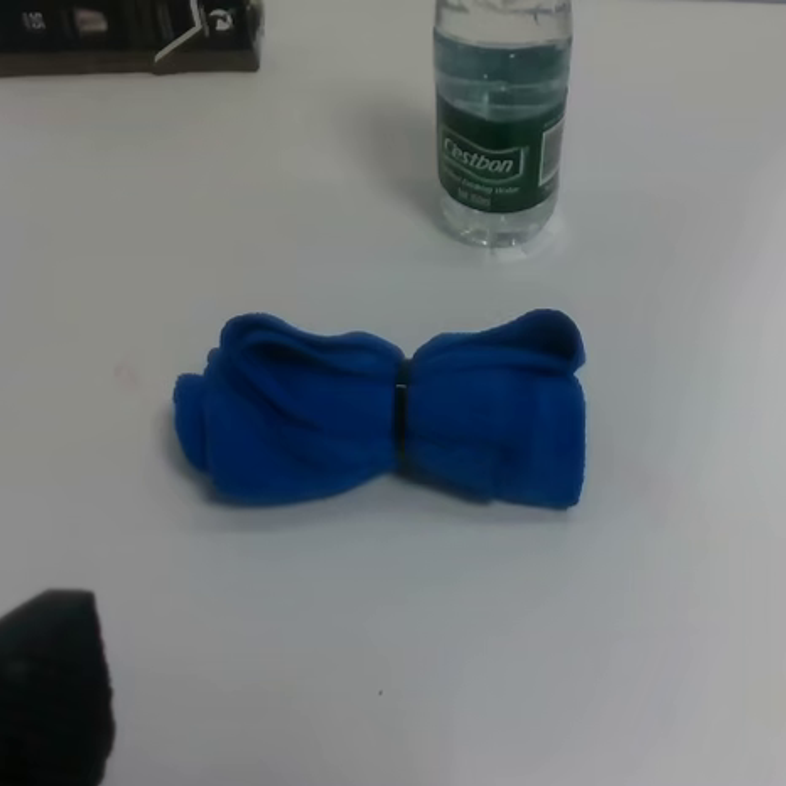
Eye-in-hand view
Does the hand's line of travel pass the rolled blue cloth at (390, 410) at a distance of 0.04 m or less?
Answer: no
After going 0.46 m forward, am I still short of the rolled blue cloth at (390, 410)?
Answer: no
